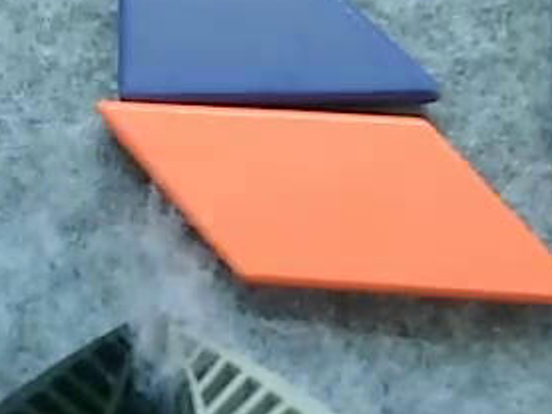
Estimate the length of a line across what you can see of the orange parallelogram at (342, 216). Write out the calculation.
Real size ≈ 2.5 cm
Edge pixels: (337, 290), (350, 113)
Size in pixels = √((350 − 337)² + (290 − 113)²) = 177 px
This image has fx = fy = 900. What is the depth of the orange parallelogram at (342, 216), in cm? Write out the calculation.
Distance = focal length × real size ÷ size in pixels = 900 × 2.5 ÷ 177 = 12.7 cm
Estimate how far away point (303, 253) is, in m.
0.12
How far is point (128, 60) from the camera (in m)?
0.13
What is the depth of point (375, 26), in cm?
12.9
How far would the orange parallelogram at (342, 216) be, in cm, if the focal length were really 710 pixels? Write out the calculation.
Distance = focal length × real size ÷ size in pixels = 710 × 2.5 ÷ 177 = 10.0 cm
